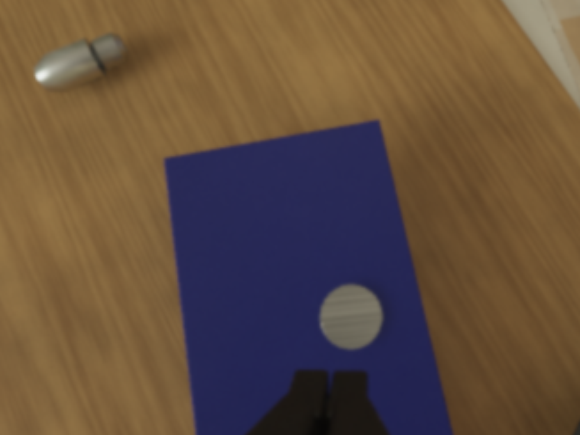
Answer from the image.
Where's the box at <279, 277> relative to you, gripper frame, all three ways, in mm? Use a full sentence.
To bring the fingertips to the box, the gripper must move 27 millimetres left, 4 millimetres up and 88 millimetres forward.
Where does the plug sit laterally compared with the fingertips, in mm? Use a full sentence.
Seen from the wrist camera, the plug is offset from the fingertips by 126 millimetres left.
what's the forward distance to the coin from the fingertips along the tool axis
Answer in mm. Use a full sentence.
Counting only the direction the gripper points, the coin is ahead of the jaw tips by 84 millimetres.
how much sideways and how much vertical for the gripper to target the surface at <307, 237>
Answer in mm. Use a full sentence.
In the wrist camera view, aligning the jaws with the surface at <307, 237> takes a move of 17 millimetres left and 19 millimetres up.
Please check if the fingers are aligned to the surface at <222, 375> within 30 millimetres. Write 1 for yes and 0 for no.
0
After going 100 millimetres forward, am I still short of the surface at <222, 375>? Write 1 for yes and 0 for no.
0
